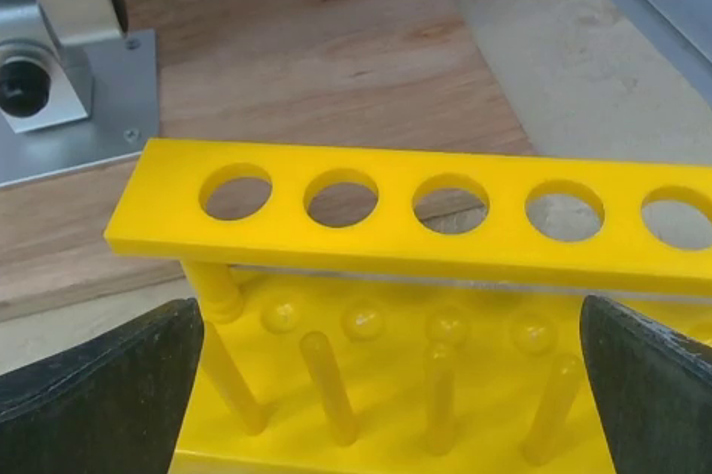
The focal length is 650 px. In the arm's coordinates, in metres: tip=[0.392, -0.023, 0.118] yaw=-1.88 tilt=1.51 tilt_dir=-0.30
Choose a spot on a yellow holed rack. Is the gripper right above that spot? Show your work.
Yellow holed rack: pixel (392, 385)
Where the gripper would land: (410, 457)
Gap right in the image ≈ -0.006 m
Gap up in the image ≈ 0.025 m
Image right, in the arm's axes = (cos(yaw), sin(yaw)) = (cos(-1.88), sin(-1.88)) = (-0.304, -0.953)
Image up, in the arm's axes = (-sin(yaw), cos(yaw)) = (0.953, -0.304)
Move = gap right * image right + gap up * image up = -0.006 * (-0.304, -0.953) + 0.025 * (0.953, -0.304) = (0.026, -0.002) m
Target = tip + move = (0.392, -0.023) + (0.026, -0.002) = (0.418, -0.025) m
Distance to move = sqrt(0.026^2 + (-0.002)^2) = 0.026 m
Lined up (within 0.02 m)? 0.026 >= 0.02, so no
